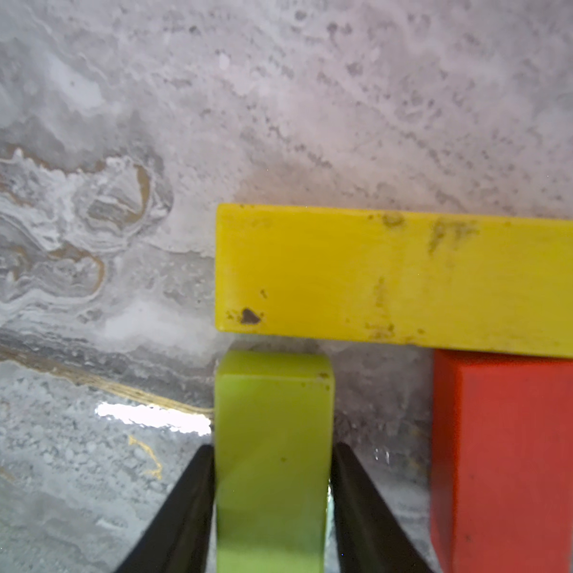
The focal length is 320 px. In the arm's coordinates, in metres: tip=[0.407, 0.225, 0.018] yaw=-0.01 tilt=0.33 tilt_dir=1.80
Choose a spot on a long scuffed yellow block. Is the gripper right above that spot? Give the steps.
Long scuffed yellow block: at (418, 278)
Spot straight below the gripper: (272, 464)
Gap right in the image ~ 0.033 m
Gap up in the image ~ 0.054 m
Image right, in the arm's axes = (cos(yaw), sin(yaw)) = (cos(-0.01), sin(-0.01)) = (1.000, -0.010)
Image up, in the arm's axes = (-sin(yaw), cos(yaw)) = (0.010, 1.000)
Move = gap right * image right + gap up * image up = 0.033 * (1.000, -0.010) + 0.054 * (0.010, 1.000) = (0.034, 0.054) m
New position = tip + move = (0.407, 0.225) + (0.034, 0.054) = (0.441, 0.279) m
Length of the move = sqrt(0.034**2 + 0.054**2) = 0.064 m
Lined up (within 0.02 m)? 0.064 >= 0.02, so no
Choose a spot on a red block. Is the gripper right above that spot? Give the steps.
Red block: at (506, 446)
Spot straight below the gripper: (272, 464)
Gap right in the image ~ 0.057 m
Gap up in the image ~ 0.017 m
Image right, in the arm's axes = (cos(yaw), sin(yaw)) = (cos(-0.01), sin(-0.01)) = (1.000, -0.010)
Image up, in the arm's axes = (-sin(yaw), cos(yaw)) = (0.010, 1.000)
Move = gap right * image right + gap up * image up = 0.057 * (1.000, -0.010) + 0.017 * (0.010, 1.000) = (0.057, 0.016) m
New position = tip + move = (0.407, 0.225) + (0.057, 0.016) = (0.464, 0.241) m
Length of the move = sqrt(0.057**2 + 0.016**2) = 0.059 m
Lined up (within 0.02 m)? 0.059 >= 0.02, so no
